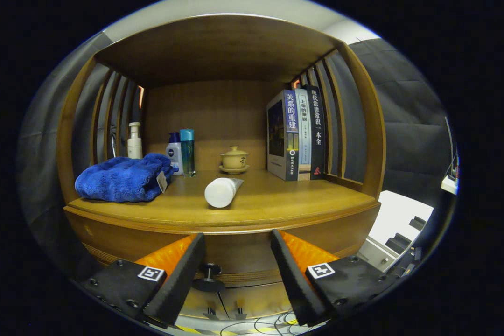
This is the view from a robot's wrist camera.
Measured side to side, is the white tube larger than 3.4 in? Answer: no
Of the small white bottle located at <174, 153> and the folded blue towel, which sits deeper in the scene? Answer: The small white bottle is the farther one.
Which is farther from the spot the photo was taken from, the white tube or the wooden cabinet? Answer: The more distant is the white tube.
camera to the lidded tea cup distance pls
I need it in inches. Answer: Somewhere near 16.8 in.
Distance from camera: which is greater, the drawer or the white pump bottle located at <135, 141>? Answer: The white pump bottle sits farther back.
